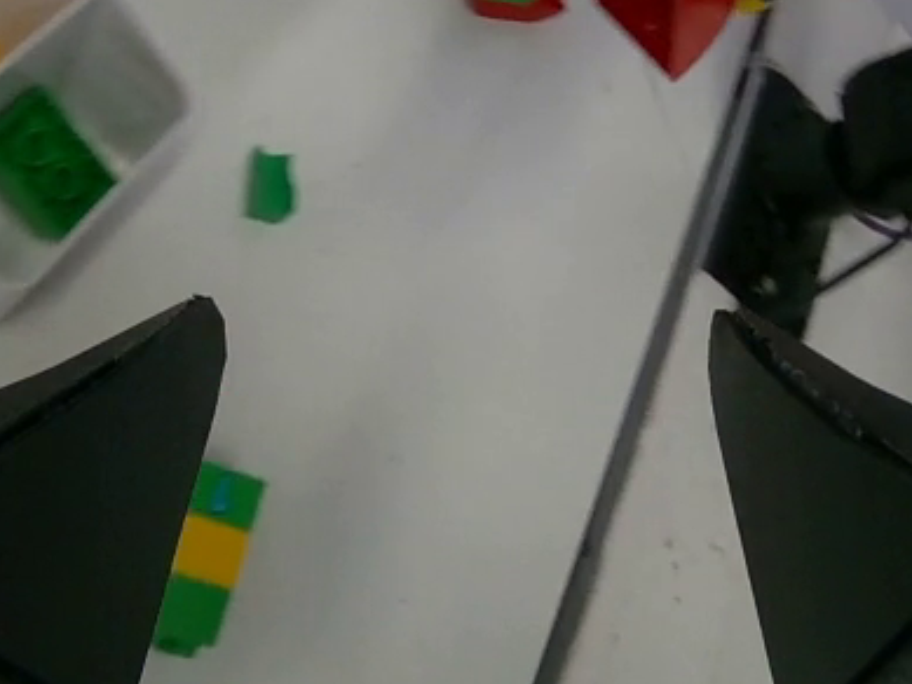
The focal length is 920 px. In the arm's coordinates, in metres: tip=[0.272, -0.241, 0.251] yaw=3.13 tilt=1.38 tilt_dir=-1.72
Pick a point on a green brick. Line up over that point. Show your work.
Green brick: pixel (45, 172)
Going straight down, the gripper lands at: (101, 499)
Error right in the picture ≈ -0.048 m
Error up in the picture ≈ 0.102 m
Picture right, in the arm's axes = (cos(yaw), sin(yaw)) = (cos(3.13), sin(3.13)) = (-1.000, 0.012)
Picture up, in the arm's axes = (-sin(yaw), cos(yaw)) = (-0.012, -1.000)
Move = error right × picture right + error up × picture up = -0.048 × (-1.000, 0.012) + 0.102 × (-0.012, -1.000) = (0.047, -0.103) m
Target = tip + move = (0.272, -0.241) + (0.047, -0.103) = (0.319, -0.344) m
Distance to move = √(0.047² + (-0.103)²) = 0.113 m
Lined up to begin with (within 0.02 m)? 0.113 ≥ 0.02, so no
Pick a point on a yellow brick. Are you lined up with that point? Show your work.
Yellow brick: pixel (212, 549)
Going straight down, the gripper lands at: (101, 499)
Error right in the picture ≈ 0.033 m
Error up in the picture ≈ -0.017 m
Picture right, in the arm's axes = (cos(yaw), sin(yaw)) = (cos(3.13), sin(3.13)) = (-1.000, 0.012)
Picture up, in the arm's axes = (-sin(yaw), cos(yaw)) = (-0.012, -1.000)
Move = error right × picture right + error up × picture up = 0.033 × (-1.000, 0.012) + (-0.017) × (-0.012, -1.000) = (-0.033, 0.017) m
Target = tip + move = (0.272, -0.241) + (-0.033, 0.017) = (0.239, -0.224) m
Distance to move = √((-0.033)² + 0.017²) = 0.037 m
Lined up (within 0.02 m)? 0.037 ≥ 0.02, so no
